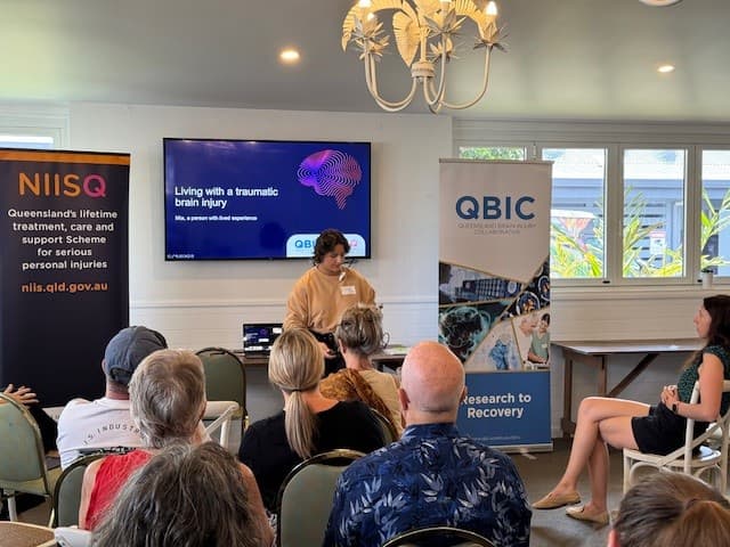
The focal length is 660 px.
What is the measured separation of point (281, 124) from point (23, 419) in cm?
305

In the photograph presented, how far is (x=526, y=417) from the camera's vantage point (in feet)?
15.6

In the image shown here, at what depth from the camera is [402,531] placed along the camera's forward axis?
150 cm

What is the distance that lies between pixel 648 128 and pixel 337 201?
286cm

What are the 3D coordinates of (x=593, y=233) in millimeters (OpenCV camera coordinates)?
(1984, -351, 5703)

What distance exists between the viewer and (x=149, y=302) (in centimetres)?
496

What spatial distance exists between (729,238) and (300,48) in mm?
4368

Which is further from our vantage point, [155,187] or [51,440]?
[155,187]

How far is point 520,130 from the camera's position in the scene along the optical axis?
561cm

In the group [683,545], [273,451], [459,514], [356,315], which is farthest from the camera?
[356,315]

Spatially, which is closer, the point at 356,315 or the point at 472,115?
the point at 356,315

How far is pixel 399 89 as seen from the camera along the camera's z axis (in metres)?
4.59

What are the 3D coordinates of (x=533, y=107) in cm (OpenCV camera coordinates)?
(132, -130, 516)

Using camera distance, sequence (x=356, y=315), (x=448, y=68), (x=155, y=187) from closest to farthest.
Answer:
(x=356, y=315) < (x=448, y=68) < (x=155, y=187)

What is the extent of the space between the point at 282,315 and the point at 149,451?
3417mm

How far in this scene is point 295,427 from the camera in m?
2.03

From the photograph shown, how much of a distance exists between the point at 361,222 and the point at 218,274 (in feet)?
3.85

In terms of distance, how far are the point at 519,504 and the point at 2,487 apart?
241 centimetres

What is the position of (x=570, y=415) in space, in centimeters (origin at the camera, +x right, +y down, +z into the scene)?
(170, 117, 543)

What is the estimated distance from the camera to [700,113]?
5.43m

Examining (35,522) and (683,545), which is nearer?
(683,545)

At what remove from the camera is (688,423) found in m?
3.16

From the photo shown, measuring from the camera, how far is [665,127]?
5766 mm
